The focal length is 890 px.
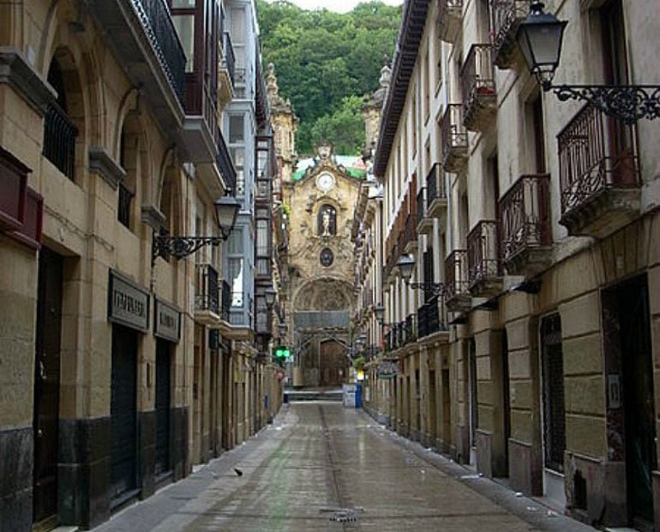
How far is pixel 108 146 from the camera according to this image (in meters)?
12.0

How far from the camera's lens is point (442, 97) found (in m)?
24.6

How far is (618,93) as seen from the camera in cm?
799

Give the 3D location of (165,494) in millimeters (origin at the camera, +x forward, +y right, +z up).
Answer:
(15156, -2808, -3915)

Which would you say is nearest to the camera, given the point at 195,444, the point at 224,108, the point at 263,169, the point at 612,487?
the point at 612,487

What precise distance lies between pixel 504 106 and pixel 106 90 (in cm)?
715

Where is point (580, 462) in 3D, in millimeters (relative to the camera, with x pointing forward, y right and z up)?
(11461, 3243, -2539)

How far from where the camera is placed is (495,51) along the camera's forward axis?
14156 millimetres

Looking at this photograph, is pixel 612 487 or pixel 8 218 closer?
pixel 8 218

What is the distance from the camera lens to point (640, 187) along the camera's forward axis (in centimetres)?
931

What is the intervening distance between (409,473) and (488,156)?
6.96 metres

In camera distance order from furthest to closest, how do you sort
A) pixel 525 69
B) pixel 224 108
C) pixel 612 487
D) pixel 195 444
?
pixel 224 108
pixel 195 444
pixel 525 69
pixel 612 487

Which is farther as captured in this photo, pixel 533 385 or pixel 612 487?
pixel 533 385

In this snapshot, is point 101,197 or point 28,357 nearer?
point 28,357

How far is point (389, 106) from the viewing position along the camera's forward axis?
35.9 meters

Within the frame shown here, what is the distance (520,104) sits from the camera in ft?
47.8

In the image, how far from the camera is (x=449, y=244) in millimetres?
22984

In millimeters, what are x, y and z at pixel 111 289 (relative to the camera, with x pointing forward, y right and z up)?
(12133, -2999, -329)

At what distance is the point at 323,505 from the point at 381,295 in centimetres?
3355

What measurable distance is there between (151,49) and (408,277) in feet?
40.0

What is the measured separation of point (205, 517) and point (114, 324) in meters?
3.06

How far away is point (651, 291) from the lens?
919 centimetres

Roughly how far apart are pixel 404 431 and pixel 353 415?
21498 mm
